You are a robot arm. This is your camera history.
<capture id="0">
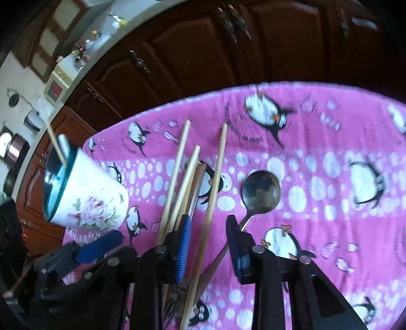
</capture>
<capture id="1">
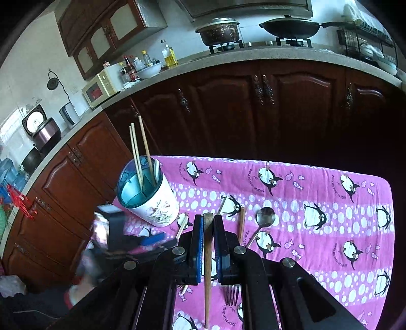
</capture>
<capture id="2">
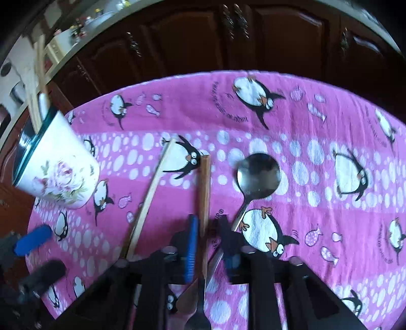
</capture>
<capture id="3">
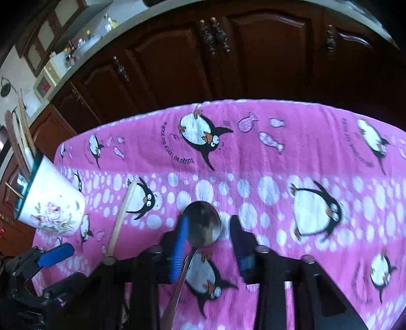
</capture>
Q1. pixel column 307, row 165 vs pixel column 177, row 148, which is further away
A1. pixel column 177, row 148

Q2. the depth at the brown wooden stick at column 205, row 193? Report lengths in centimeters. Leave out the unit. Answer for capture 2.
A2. 13.9

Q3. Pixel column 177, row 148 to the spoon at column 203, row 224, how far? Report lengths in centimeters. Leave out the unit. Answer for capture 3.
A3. 8.1

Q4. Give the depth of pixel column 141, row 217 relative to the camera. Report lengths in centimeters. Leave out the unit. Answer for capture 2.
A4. 14.3

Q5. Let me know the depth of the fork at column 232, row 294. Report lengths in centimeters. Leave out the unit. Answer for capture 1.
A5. 22.1

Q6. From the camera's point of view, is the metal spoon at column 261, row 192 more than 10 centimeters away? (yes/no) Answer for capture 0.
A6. Yes.

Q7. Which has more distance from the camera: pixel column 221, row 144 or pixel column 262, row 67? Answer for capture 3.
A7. pixel column 262, row 67

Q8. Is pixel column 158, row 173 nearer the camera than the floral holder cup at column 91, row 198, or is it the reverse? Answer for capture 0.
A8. floral holder cup at column 91, row 198

